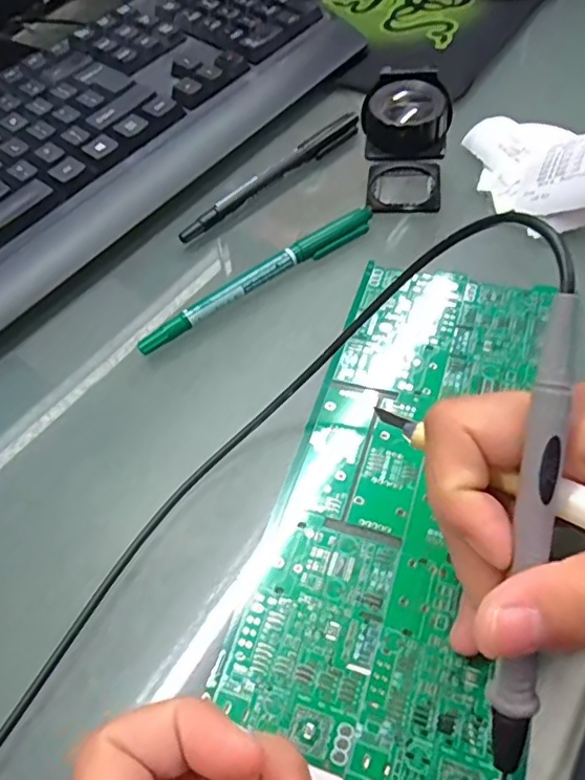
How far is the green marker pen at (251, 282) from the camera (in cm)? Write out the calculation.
Edges: (138, 344), (372, 214)
Actual size parallel to the image plane ≈ 13.6 cm
Apparent size = √((372 - 138)² + (344 - 214)²) = 268 px
Focal length ≈ 600 px
Depth = focal length · actual size / apparent size = 600 · 13.6 / 268 = 30.4 cm
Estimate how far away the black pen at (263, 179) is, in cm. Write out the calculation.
Edges: (180, 240), (358, 117)
Actual size parallel to the image plane ≈ 12.7 cm
Apparent size = √((358 - 180)² + (240 - 117)²) = 216 px
Depth = focal length · actual size / apparent size = 600 · 12.7 / 216 = 35.3 cm
